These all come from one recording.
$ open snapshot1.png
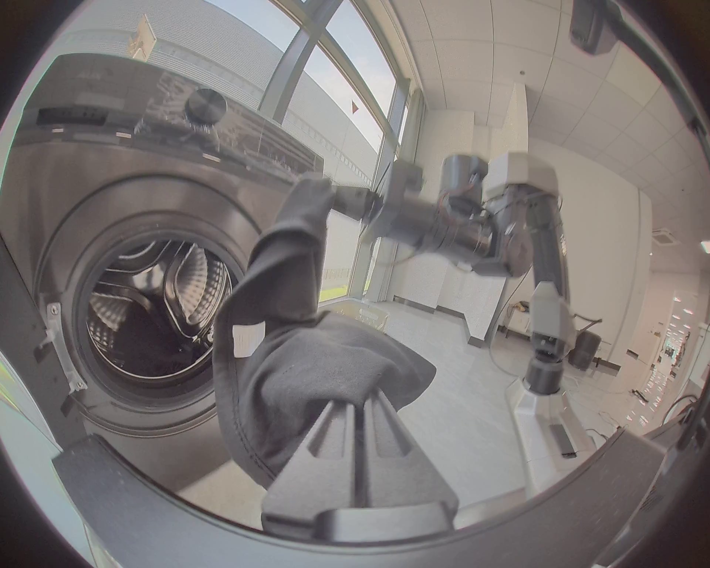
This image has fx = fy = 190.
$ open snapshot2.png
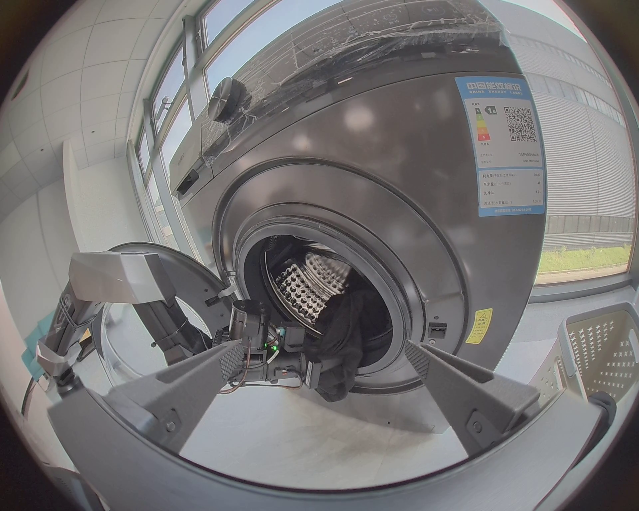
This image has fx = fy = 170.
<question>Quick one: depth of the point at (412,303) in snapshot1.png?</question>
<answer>approx. 2.58 meters</answer>
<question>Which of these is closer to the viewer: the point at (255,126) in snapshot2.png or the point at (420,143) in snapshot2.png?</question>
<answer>the point at (420,143) in snapshot2.png</answer>
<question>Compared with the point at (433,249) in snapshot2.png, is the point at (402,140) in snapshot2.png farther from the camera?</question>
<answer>nope</answer>
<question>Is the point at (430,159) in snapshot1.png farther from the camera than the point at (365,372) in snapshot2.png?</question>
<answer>yep</answer>
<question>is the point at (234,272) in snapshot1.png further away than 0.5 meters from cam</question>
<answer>nope</answer>
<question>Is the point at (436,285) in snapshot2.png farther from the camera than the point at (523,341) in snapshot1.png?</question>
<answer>nope</answer>
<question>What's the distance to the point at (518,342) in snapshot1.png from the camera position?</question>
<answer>approx. 1.97 meters</answer>
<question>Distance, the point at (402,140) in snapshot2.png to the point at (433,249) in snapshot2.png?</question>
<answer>approx. 0.10 meters</answer>
